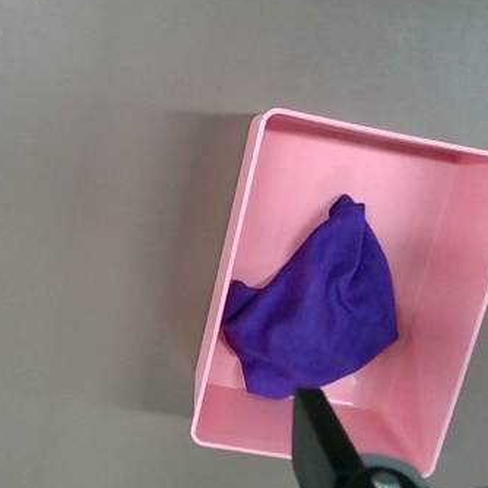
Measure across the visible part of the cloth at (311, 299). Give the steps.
True size ≈ 19.0 cm
Edges: (225, 338), (388, 266)
Size in pixels = √((388 - 225)² + (338 - 266)²) = 178 px
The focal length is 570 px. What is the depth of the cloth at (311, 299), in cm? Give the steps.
Depth = focal length × true size / size in pixels = 570 × 19.0 / 178 = 60.8 cm
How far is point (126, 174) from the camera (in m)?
0.58
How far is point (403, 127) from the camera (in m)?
0.58
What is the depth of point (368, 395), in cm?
64.0
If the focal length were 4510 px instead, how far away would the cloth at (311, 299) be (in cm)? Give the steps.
Depth = focal length × true size / size in pixels = 4510 × 19.0 / 178 = 481.4 cm
